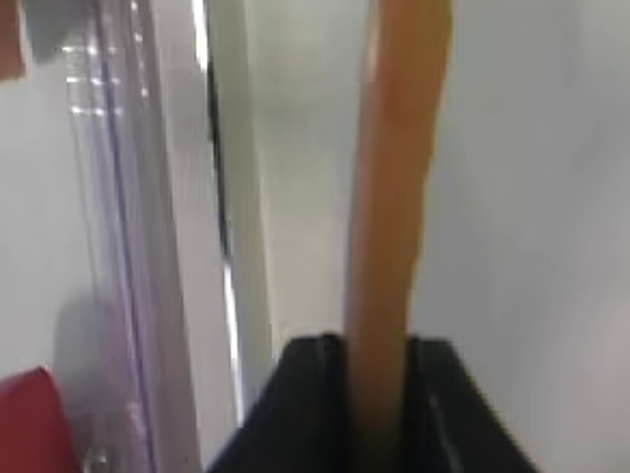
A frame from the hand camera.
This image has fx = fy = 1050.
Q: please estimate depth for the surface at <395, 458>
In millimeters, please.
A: Estimated at 102 mm.
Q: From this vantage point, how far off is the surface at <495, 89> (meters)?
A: It's about 0.273 m away.
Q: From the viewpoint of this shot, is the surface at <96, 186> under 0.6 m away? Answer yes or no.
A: Yes
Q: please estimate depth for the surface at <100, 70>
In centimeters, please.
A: Its depth is about 26.7 cm.
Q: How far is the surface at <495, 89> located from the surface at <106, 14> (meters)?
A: Around 0.101 m.
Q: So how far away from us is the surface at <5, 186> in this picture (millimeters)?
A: 274 mm.
